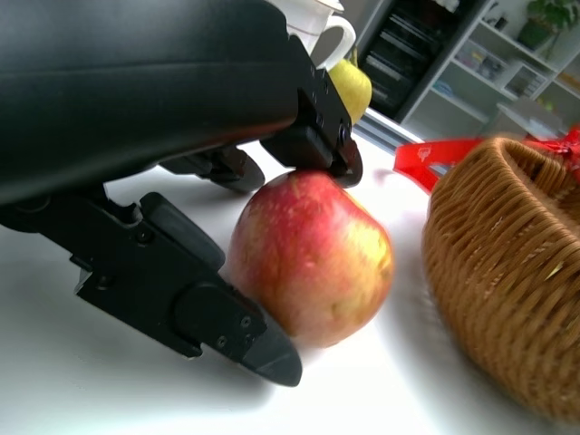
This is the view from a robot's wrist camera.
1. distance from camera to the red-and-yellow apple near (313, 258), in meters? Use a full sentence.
The camera sees the red-and-yellow apple near (313, 258) at a depth of 0.121 meters.
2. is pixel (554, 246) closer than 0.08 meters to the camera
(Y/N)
N
